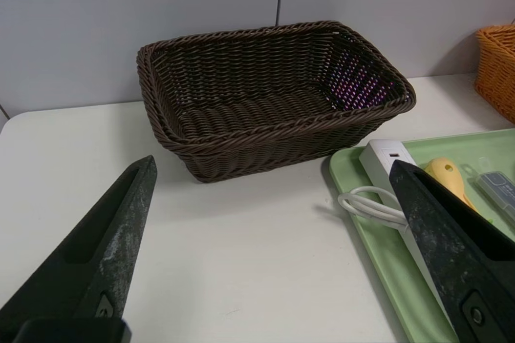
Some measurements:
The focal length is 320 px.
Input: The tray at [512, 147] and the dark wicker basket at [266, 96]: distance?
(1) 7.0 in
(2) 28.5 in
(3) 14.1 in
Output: 3
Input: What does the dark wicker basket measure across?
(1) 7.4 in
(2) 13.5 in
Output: 1
